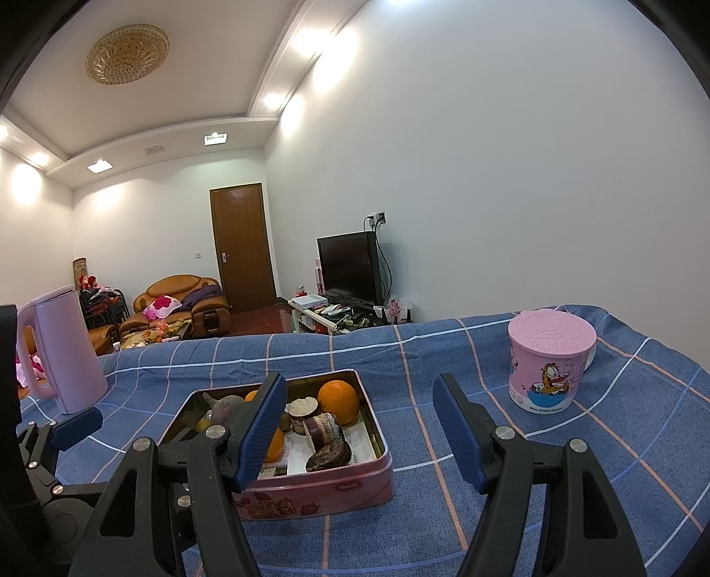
camera proximity point (x=261, y=215) vs point (x=387, y=114) - Point (x=387, y=114)
point (x=483, y=162) depth from viewpoint - 94.9 centimeters
point (x=467, y=458) camera range - 7.4 centimeters
straight-line distance point (x=387, y=114) to point (x=426, y=525) - 181.3 centimeters
Euclidean point (x=526, y=132)–point (x=483, y=162) - 25.2 centimeters
closer to camera (point (x=526, y=132) vs point (x=265, y=287)) - Point (x=526, y=132)
